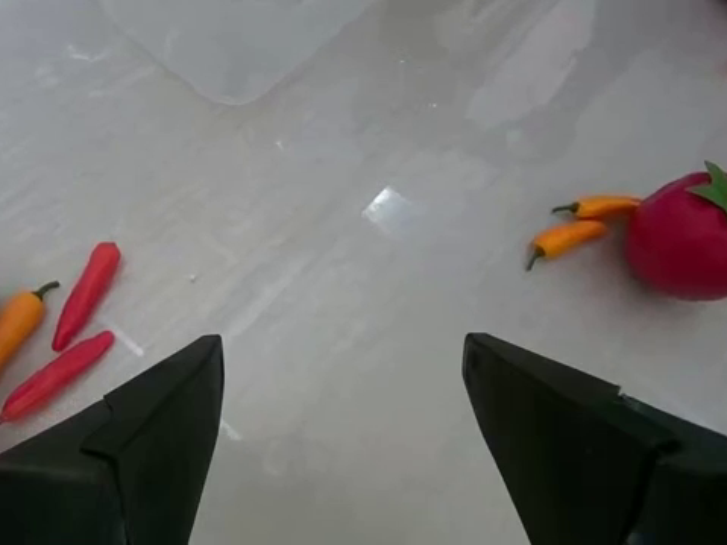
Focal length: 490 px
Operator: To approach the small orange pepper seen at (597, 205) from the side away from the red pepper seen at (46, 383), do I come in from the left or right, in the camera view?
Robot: right
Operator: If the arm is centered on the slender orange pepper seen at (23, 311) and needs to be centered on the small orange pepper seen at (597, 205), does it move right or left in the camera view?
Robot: right
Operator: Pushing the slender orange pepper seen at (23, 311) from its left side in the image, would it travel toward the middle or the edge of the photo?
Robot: the middle
